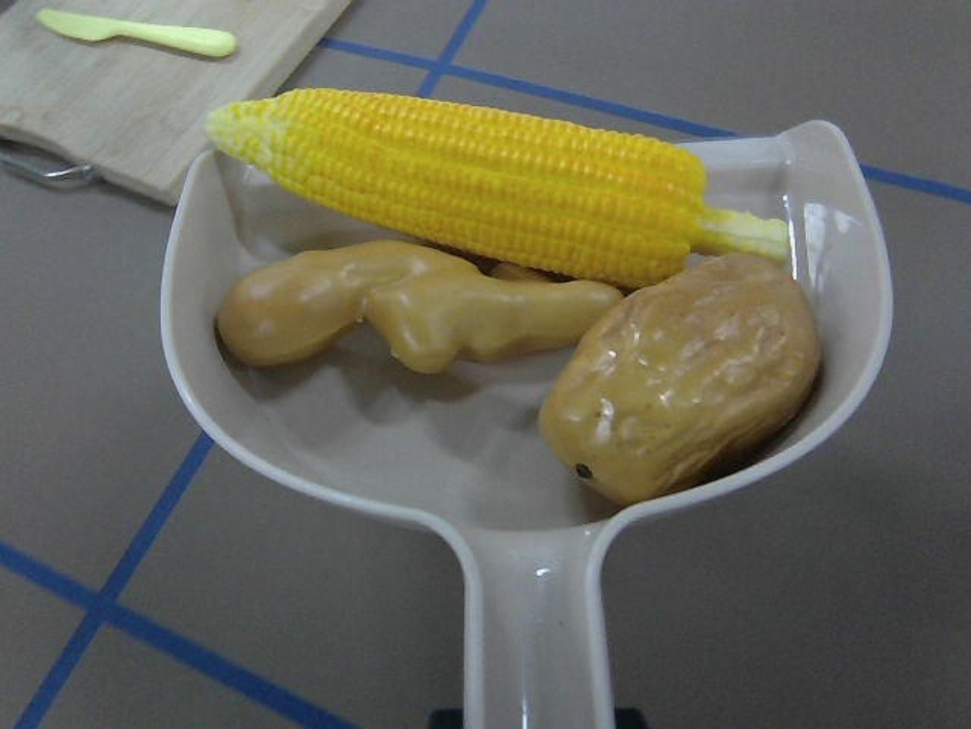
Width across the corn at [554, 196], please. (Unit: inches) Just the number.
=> 1.8
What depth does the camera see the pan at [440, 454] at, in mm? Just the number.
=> 213
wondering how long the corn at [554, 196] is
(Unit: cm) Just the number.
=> 18.9
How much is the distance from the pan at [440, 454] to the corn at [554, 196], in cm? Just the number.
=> 8.7
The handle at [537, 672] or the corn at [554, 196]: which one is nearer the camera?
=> handle
